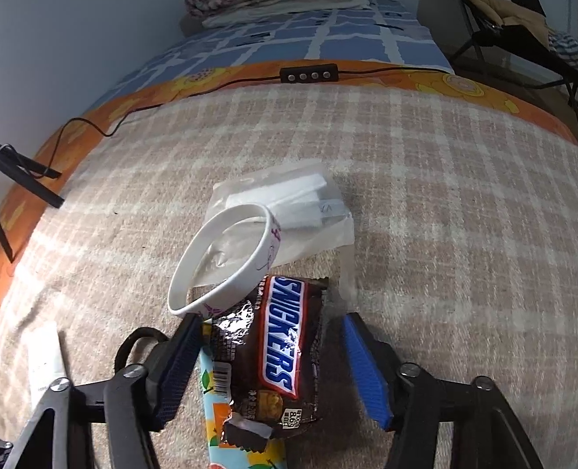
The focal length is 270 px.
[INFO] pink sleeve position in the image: not visible
